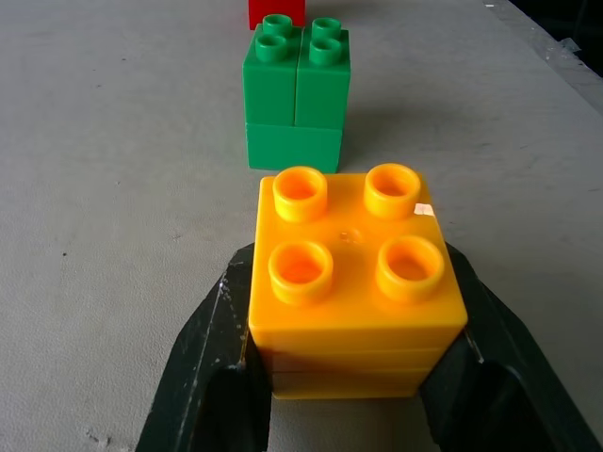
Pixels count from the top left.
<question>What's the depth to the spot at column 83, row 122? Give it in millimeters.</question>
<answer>Around 155mm.</answer>
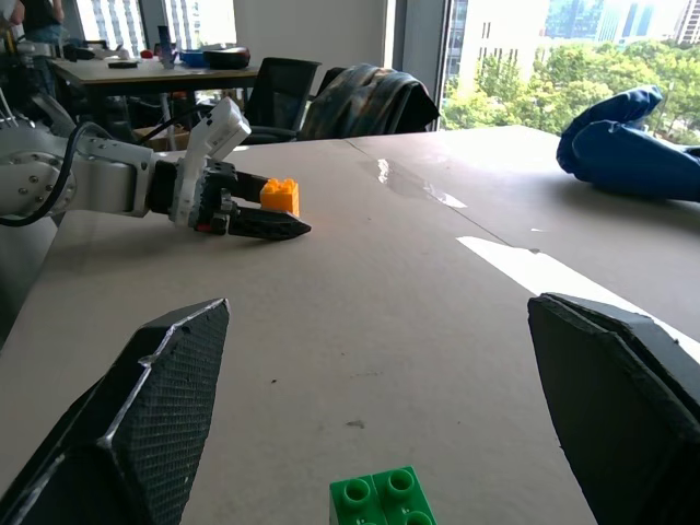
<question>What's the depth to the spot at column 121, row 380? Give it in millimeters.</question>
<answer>Around 64mm.</answer>
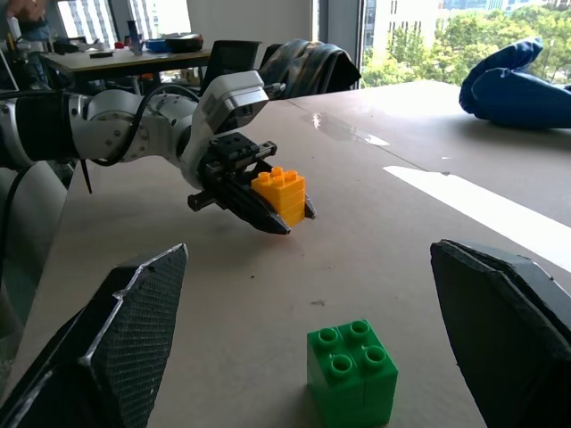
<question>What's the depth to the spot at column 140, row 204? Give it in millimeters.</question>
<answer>Around 375mm.</answer>
